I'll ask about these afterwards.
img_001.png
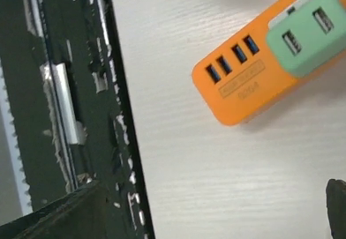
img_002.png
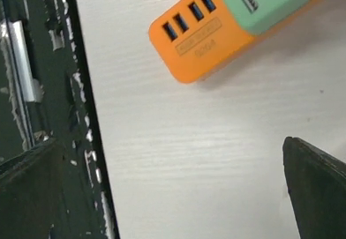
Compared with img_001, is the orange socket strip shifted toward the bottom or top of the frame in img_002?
top
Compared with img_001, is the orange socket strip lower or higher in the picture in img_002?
higher
